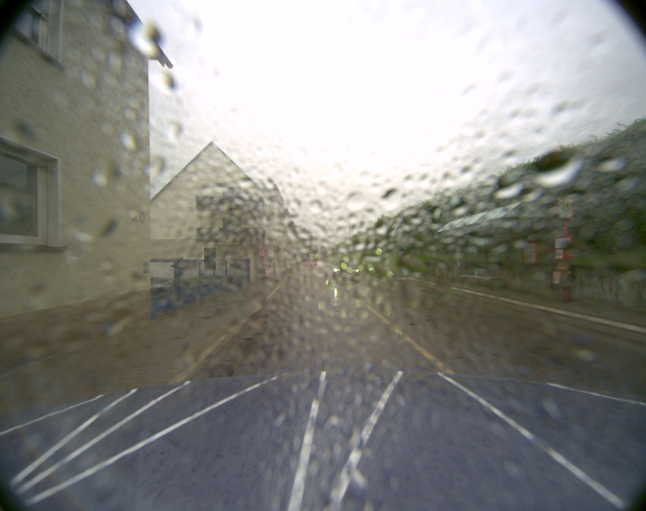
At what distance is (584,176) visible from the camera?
7660 millimetres

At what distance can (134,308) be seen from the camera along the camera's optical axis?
506cm

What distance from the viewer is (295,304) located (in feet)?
26.4

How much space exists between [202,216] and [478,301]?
22.2 metres

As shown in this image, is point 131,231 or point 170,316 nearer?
point 131,231

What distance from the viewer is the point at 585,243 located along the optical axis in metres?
8.11

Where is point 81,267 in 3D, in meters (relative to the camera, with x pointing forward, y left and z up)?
(3.89, 4.17, -0.17)

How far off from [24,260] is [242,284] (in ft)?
33.8

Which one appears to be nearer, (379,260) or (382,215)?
(379,260)

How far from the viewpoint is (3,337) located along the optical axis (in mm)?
2884

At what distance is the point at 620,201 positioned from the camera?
7084 millimetres

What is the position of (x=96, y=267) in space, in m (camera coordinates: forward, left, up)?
(4.18, 4.19, -0.17)

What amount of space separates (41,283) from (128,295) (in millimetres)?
1630

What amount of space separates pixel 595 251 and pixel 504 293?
10.1 ft

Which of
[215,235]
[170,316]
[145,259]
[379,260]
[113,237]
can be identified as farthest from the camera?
[379,260]

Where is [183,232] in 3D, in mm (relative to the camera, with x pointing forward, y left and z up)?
(21299, 13266, 2390)

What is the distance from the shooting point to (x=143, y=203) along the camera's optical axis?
5344mm

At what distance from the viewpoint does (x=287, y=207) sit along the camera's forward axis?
104 feet

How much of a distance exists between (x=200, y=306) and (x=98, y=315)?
13.3 ft

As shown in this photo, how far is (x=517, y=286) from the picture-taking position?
8.75m

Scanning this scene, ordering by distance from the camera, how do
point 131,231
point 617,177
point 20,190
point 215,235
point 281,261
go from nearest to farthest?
point 20,190
point 131,231
point 617,177
point 215,235
point 281,261

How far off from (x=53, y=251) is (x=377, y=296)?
8.93 meters
